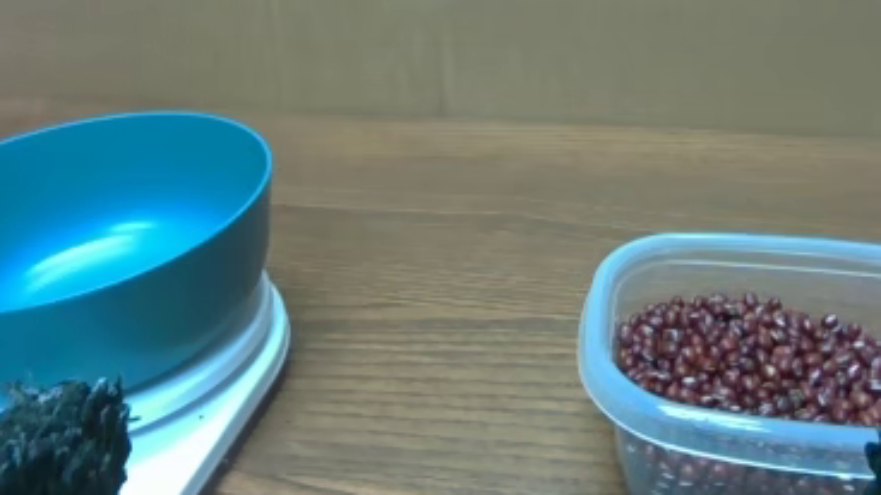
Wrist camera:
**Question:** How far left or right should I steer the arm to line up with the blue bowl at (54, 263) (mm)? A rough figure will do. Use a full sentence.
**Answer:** Taken left-right from the claw, the blue bowl at (54, 263) is located 229 millimetres left.

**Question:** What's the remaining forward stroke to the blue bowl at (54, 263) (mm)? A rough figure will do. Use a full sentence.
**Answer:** Measured along the approach axis, the fingertips are short of the blue bowl at (54, 263) by 252 millimetres.

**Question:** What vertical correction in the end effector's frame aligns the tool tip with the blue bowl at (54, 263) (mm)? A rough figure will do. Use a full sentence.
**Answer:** The gripper's vertical error to the blue bowl at (54, 263), expressed in its own frame, is 146 millimetres down.

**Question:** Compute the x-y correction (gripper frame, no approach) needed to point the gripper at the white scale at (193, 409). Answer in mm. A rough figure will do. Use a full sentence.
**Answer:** The sideways and vertical offset from the gripper's axis to the white scale at (193, 409) is 133 millimetres left and 166 millimetres down.

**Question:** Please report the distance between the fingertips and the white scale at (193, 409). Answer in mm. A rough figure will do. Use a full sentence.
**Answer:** From the fingertips, the distance to the white scale at (193, 409) comes to 275 millimetres.

